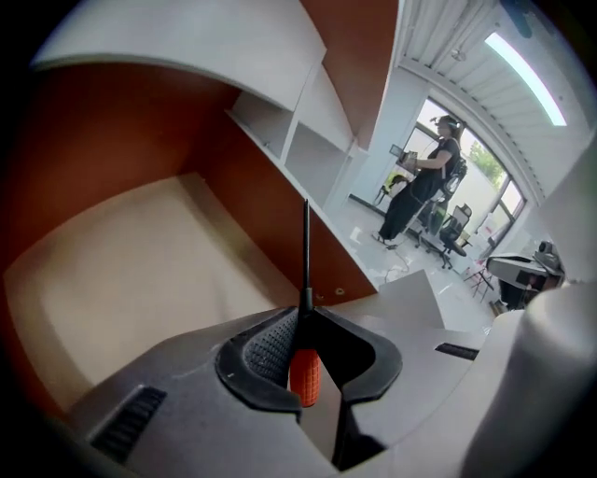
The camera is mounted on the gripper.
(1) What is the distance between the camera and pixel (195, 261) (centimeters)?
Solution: approximately 12.0 centimeters
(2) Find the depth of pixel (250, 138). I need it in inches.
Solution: approximately 4.6 inches
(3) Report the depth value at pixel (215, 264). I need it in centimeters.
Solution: approximately 13.2 centimeters
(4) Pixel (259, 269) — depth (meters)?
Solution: approximately 0.166 meters
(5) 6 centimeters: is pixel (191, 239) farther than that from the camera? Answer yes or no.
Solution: yes
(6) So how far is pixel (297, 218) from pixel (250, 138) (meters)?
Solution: approximately 0.094 meters
